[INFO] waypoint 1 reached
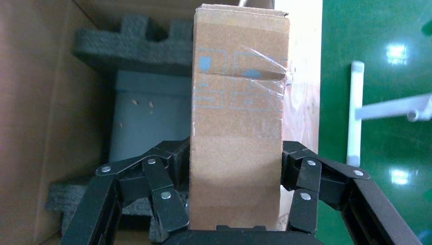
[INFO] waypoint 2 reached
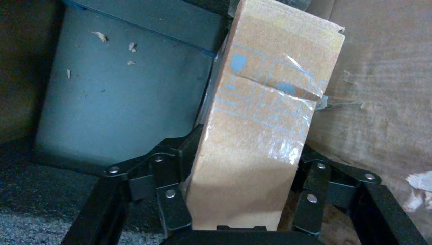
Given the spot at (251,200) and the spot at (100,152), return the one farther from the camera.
The spot at (100,152)
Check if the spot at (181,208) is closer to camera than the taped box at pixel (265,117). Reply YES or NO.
YES
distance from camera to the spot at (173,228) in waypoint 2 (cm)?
7.2 cm
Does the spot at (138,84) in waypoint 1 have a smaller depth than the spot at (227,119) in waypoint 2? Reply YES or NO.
NO
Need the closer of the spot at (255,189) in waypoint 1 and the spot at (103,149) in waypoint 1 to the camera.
The spot at (255,189) in waypoint 1
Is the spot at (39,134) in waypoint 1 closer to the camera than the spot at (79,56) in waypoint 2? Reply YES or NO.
NO
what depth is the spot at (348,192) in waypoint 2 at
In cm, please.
10.1 cm
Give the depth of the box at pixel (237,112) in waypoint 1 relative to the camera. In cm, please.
12.0 cm
